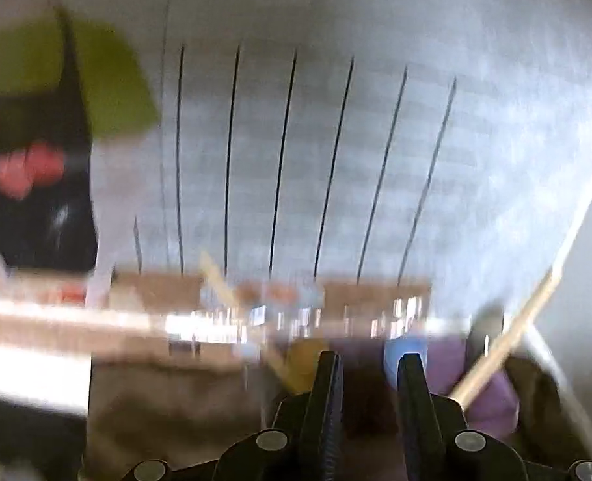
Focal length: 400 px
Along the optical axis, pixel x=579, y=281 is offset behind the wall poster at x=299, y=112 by 55 mm.
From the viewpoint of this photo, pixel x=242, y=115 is 285 mm away.
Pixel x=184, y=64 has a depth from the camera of 262 mm.
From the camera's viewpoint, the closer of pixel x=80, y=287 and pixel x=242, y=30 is pixel x=242, y=30.
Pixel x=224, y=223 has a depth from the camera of 334 mm.
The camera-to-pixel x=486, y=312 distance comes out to 292 mm.
